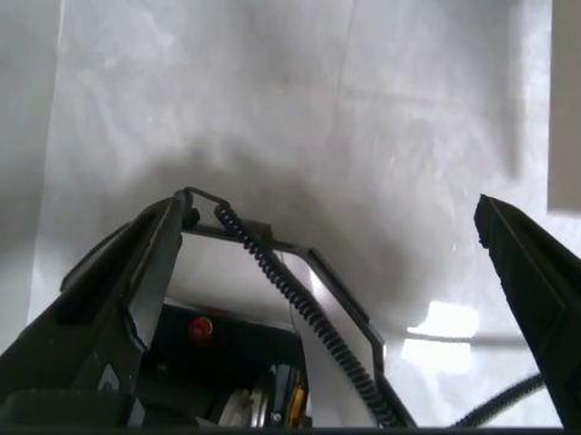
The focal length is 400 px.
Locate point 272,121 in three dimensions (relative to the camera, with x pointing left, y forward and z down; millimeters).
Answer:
(30, 693, -168)

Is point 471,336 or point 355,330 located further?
point 471,336

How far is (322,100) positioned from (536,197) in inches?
14.99

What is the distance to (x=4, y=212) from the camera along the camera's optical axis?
0.715 meters

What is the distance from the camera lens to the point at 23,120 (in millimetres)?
711

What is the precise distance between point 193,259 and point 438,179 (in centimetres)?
40.9

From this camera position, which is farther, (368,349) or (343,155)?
(343,155)

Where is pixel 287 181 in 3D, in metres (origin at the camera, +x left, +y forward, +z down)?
(0.005, 0.695, -0.063)

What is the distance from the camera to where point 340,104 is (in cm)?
66.5

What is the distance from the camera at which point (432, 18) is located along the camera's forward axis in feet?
2.025

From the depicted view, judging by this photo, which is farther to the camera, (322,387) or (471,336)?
(471,336)

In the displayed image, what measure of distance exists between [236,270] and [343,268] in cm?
25.0

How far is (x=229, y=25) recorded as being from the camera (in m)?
0.694

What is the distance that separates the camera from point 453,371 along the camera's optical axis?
66.8 centimetres

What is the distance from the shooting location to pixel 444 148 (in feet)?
2.084

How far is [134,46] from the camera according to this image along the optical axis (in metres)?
0.734

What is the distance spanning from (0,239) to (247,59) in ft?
1.792

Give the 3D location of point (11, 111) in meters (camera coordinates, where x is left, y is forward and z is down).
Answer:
(0.478, 0.687, -0.182)

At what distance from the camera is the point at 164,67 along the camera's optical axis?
0.727 m

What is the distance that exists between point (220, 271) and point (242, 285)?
33 mm

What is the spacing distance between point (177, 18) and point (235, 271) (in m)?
0.496
